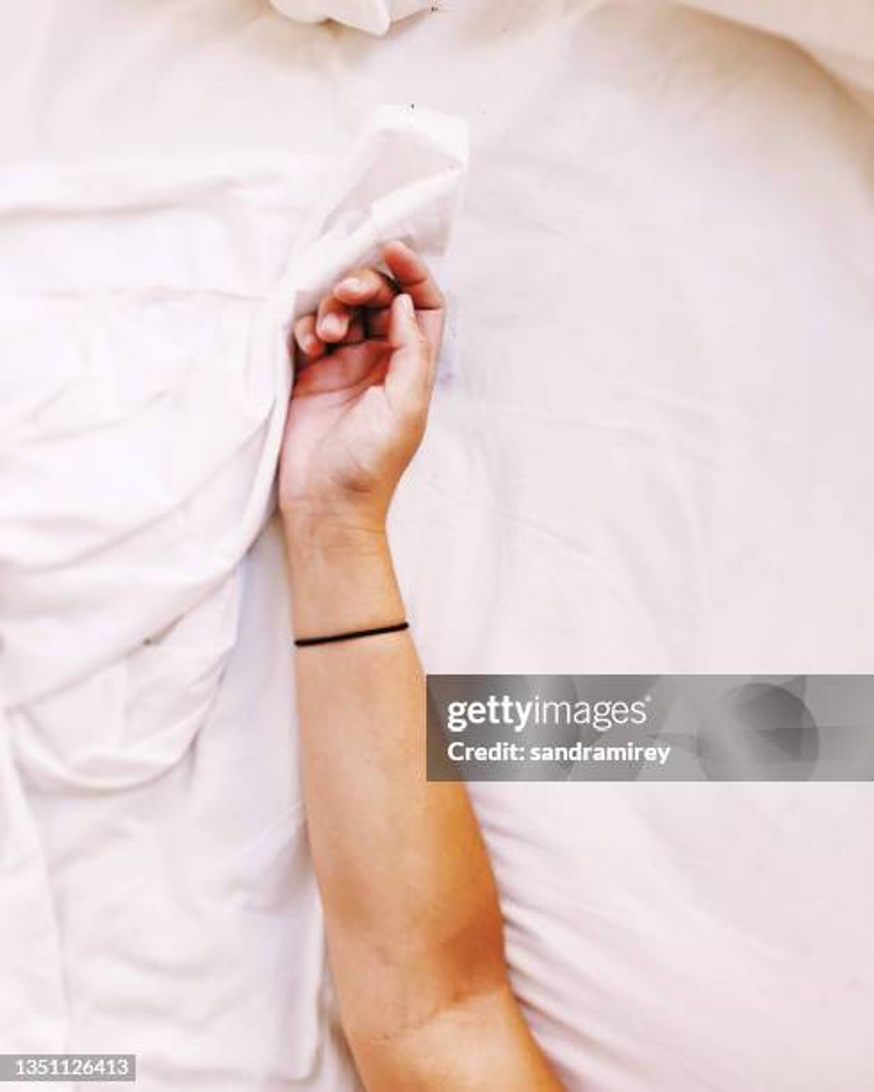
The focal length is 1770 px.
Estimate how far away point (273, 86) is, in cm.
95.0
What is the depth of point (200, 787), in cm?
85.9
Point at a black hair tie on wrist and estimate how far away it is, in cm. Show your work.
Pixel: (350, 636)
Edge pixels: (295, 645), (409, 625)
Size in pixels = sqrt((409 - 295)**2 + (645 - 625)**2) = 116 px
Actual size ~ 5.7 cm
Distance = focal length * actual size / size in pixels = 1770 * 5.7 / 116 = 87.0 cm
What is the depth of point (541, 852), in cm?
86.3
